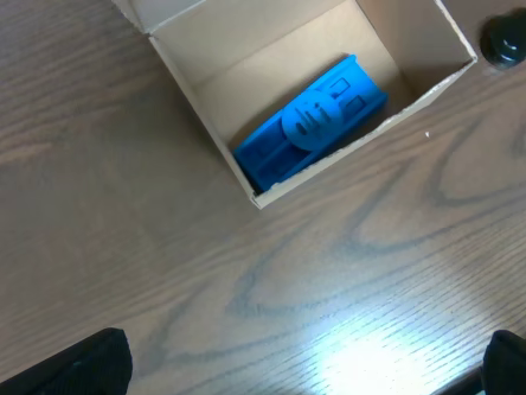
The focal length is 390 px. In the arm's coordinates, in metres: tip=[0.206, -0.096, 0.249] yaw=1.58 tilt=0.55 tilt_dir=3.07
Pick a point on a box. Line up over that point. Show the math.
Box: pixel (247, 49)
Where the gripper would land: (287, 277)
Offset right in the image ≈ -0.041 m
Offset up in the image ≈ 0.212 m
Image right, in the arm's axes = (cos(yaw), sin(yaw)) = (cos(1.58), sin(1.58)) = (-0.009, 1.000)
Image up, in the arm's axes = (-sin(yaw), cos(yaw)) = (-1.000, -0.009)
Move = offset right · image right + offset up · image up = -0.041 · (-0.009, 1.000) + 0.212 · (-1.000, -0.009) = (-0.212, -0.043) m
Target = tip + move = (0.206, -0.096) + (-0.212, -0.043) = (-0.006, -0.139) m
Distance to move = √((-0.212)² + (-0.043)²) = 0.216 m
Already lined up (within 0.02 m)? 0.216 ≥ 0.02, so no
